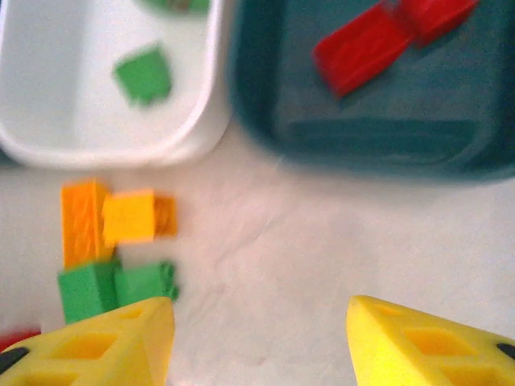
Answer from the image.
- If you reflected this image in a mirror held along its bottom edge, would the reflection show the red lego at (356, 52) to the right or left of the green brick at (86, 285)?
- right
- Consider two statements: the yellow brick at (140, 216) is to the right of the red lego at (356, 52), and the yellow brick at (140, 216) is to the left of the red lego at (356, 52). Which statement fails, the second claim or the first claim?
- the first claim
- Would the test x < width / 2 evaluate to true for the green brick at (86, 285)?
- yes
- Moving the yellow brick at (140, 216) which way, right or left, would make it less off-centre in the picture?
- right
